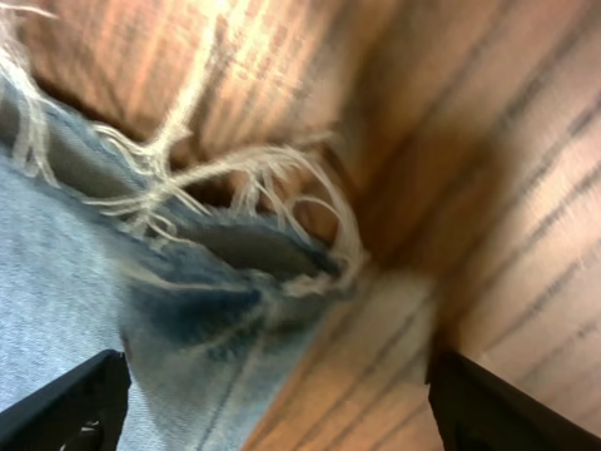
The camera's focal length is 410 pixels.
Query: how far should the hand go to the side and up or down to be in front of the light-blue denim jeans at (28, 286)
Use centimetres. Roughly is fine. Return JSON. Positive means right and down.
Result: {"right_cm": -6, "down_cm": -2}
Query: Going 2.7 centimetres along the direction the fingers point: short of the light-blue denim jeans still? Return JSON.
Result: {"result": false}
